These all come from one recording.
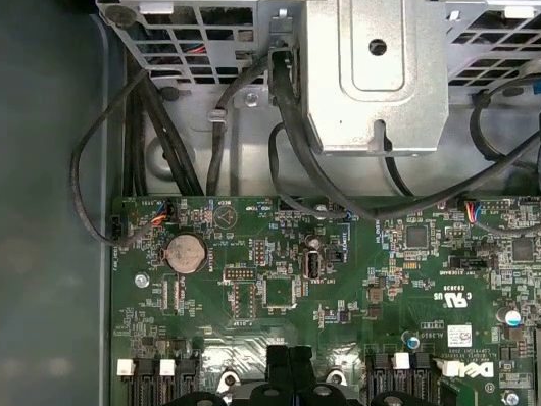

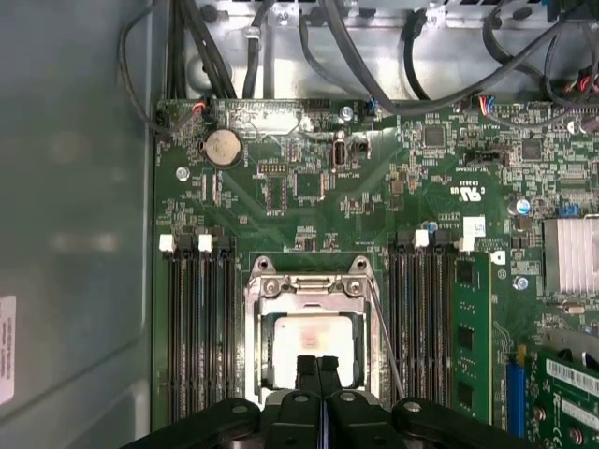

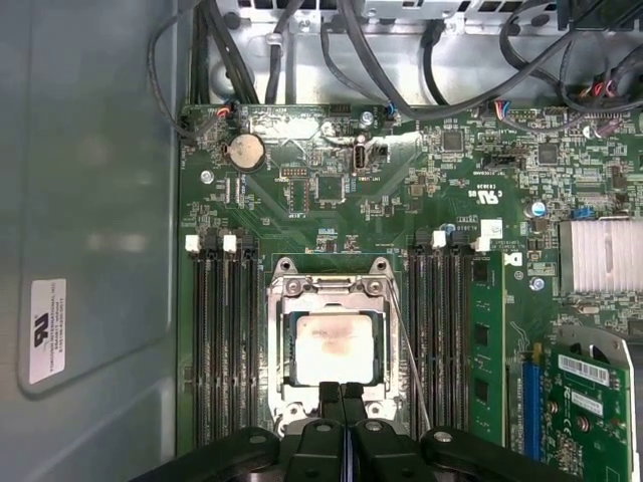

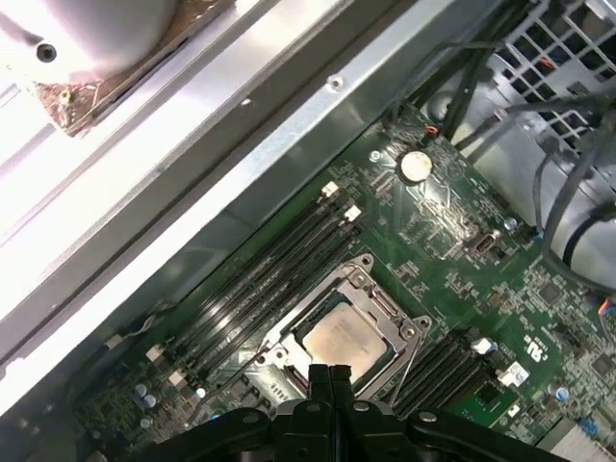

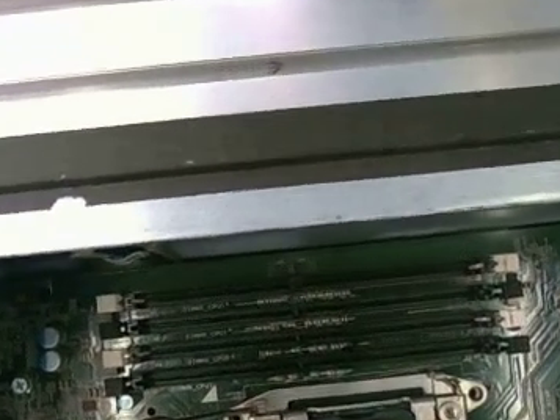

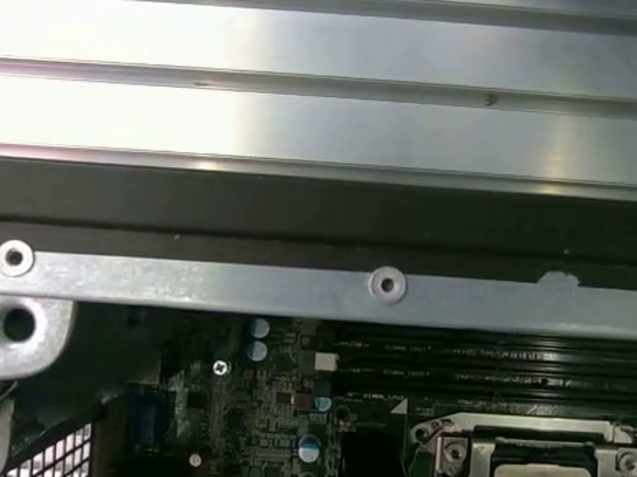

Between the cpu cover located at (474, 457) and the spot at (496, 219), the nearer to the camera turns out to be the spot at (496, 219).
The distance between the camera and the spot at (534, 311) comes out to 72 mm.
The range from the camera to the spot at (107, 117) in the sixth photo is 250 mm.
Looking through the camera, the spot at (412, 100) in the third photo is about 252 mm away.
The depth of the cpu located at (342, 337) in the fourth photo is 241 mm.
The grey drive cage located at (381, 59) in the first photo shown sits 138 mm from the camera.
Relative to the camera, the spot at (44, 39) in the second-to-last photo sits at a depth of 282 mm.
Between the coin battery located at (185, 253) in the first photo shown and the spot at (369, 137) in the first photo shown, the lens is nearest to the spot at (369, 137) in the first photo shown.
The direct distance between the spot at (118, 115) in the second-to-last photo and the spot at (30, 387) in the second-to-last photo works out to 121 mm.
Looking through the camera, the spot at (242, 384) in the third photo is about 229 mm away.
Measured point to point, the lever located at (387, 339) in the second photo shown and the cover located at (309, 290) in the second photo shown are 52 mm apart.
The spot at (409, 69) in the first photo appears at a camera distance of 138 mm.
